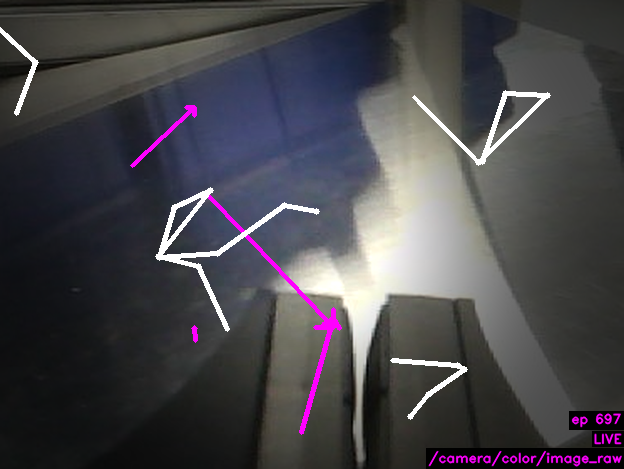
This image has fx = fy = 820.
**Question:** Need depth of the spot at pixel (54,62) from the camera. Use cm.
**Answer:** 65.5 cm from the camera.

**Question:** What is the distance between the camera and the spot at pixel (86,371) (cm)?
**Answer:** 31.0 cm.

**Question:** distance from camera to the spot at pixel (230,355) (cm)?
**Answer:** 9.8 cm, roughly.

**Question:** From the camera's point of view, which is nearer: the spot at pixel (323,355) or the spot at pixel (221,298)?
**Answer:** The spot at pixel (323,355) is the nearer one.

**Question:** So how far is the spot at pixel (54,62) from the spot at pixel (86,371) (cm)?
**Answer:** Around 41.1 cm.

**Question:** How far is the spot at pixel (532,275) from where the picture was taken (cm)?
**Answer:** Around 35.2 cm.

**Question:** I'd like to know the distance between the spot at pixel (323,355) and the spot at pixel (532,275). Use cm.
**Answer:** Approximately 27.0 cm.

